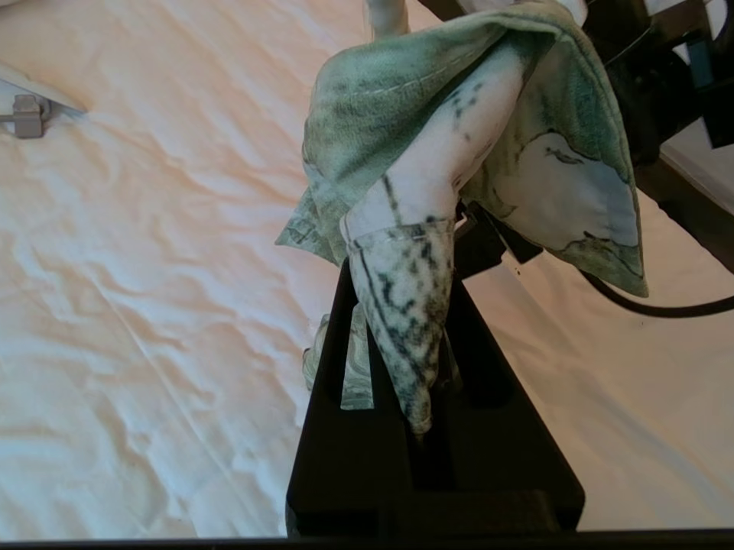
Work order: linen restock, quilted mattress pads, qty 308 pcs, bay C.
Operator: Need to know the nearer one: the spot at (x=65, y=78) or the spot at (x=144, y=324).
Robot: The spot at (x=144, y=324)
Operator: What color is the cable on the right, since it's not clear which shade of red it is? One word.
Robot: Black
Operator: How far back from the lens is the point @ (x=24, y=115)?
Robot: Approx. 543 mm
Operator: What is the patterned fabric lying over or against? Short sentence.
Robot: The fabric hangs over the black gripper jaws, above the pale quilted surface.
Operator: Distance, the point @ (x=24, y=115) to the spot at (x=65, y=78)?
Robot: Approx. 72 mm
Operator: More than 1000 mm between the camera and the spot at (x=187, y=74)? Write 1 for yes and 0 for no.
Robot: 0
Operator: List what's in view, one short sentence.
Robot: A patterned piece of fabric, black gripper jaws, a quilted white surface, a black cable and some dark hardware at the upper right.
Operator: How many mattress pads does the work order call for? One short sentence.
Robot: The work order calls for 308 pcs of quilted mattress pads.
